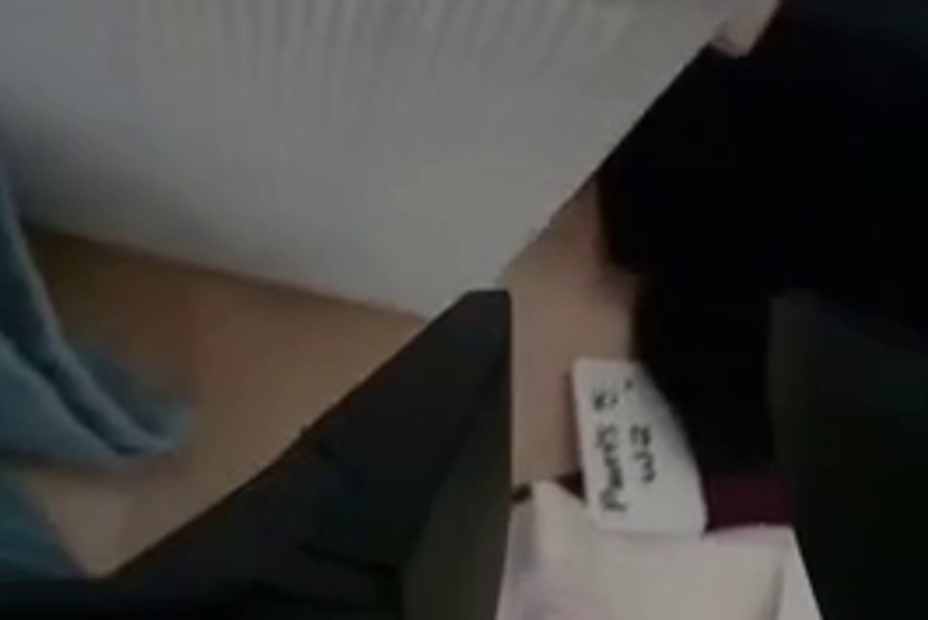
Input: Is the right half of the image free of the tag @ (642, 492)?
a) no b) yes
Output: a
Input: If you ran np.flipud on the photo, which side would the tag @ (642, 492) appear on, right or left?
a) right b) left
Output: a
